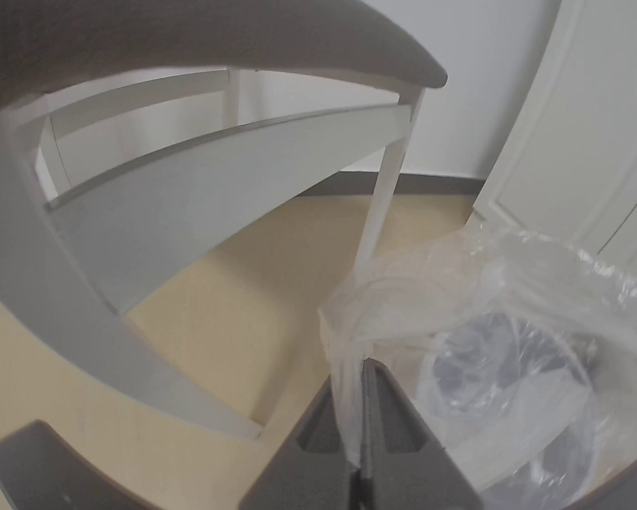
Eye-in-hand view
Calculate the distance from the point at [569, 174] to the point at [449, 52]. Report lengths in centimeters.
Going straight from the point at [569, 174] to the point at [449, 52] covers 48.6 cm.
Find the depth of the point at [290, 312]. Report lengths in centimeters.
The point at [290, 312] is at a depth of 46.8 cm.
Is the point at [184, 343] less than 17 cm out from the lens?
no
